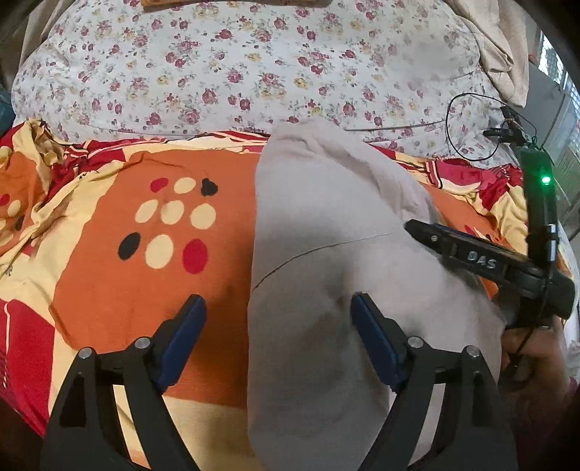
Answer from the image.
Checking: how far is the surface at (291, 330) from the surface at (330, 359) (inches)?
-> 0.9 inches
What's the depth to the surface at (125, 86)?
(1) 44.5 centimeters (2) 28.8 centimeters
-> 2
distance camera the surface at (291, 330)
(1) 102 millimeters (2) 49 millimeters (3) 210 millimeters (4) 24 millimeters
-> 1
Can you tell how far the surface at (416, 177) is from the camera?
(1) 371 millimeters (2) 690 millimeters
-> 1
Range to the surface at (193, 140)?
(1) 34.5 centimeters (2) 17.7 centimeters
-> 1
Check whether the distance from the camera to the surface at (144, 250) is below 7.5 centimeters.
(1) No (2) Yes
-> 1
